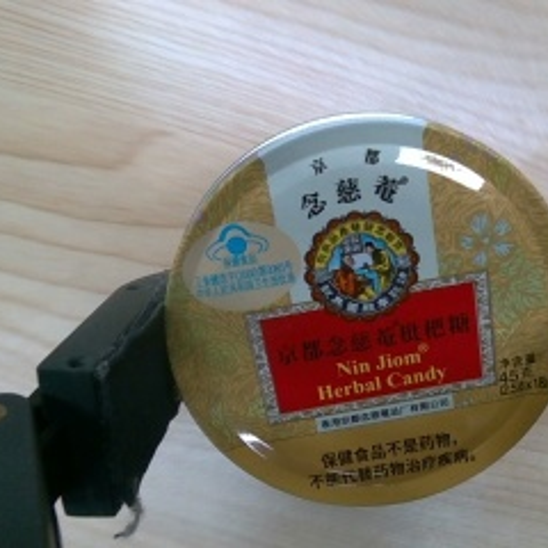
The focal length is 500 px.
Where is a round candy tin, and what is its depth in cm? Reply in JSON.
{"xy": [373, 300], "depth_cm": 7.9}
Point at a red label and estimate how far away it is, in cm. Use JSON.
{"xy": [343, 359], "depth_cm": 8.1}
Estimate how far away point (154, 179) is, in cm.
13.3
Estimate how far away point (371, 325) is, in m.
0.080
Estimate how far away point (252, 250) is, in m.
0.077
